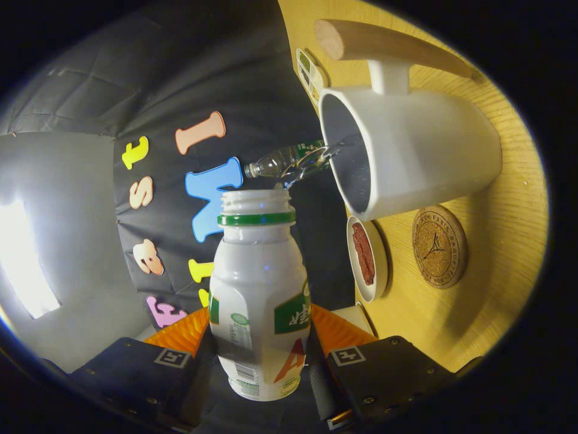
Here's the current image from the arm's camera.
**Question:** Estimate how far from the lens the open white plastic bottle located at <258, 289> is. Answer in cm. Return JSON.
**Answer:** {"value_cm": 8.0}

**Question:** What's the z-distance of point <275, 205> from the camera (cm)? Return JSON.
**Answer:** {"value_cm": 9.2}

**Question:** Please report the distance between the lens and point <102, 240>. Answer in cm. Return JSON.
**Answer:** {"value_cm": 95.6}

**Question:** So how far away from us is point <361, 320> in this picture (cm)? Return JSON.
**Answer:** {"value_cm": 36.2}

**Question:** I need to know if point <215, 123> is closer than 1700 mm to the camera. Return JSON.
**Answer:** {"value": true}

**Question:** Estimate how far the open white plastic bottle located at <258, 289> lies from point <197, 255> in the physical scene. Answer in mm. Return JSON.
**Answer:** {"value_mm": 819}

